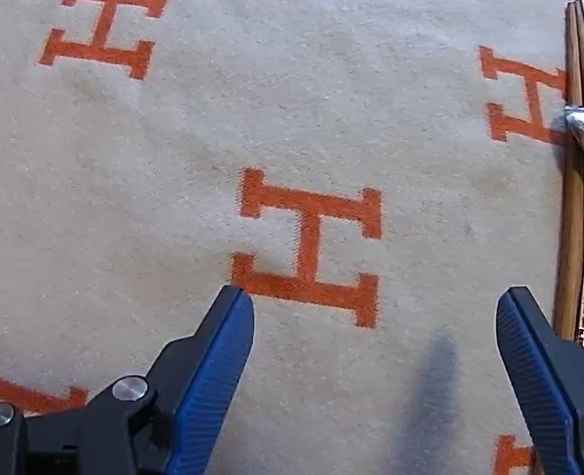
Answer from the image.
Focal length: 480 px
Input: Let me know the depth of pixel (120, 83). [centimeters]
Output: That's 15.7 cm.
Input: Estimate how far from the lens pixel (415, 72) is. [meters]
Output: Close to 0.168 m.
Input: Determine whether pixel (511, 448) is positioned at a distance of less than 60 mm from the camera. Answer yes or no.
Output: No
